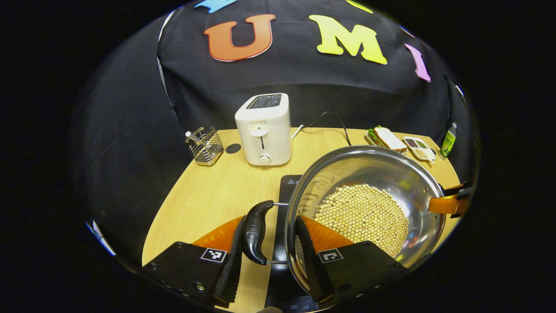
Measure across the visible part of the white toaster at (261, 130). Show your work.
Real size ≈ 11.2 cm
Edge pixels: (238, 132), (290, 128)
Size in the image = √((290 − 238)² + (132 − 128)²) = 52 px
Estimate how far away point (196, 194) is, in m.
0.284
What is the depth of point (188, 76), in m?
0.397
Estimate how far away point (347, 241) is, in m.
0.075
